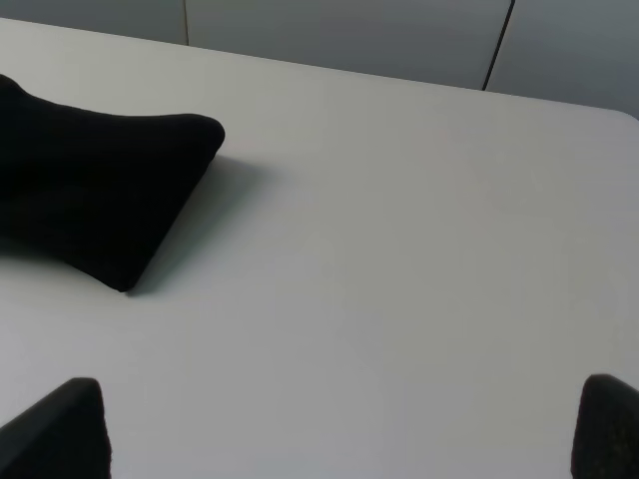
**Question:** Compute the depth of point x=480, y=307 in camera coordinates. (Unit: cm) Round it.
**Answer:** Around 45 centimetres.

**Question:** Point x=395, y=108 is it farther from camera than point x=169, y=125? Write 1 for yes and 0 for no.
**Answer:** 1

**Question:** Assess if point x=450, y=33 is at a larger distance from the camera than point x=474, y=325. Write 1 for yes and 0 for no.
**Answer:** 1

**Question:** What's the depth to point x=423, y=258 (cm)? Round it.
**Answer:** Around 48 centimetres.

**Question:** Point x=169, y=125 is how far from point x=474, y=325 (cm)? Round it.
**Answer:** Around 29 centimetres.

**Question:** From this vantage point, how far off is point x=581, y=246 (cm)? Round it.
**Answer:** Around 51 centimetres.

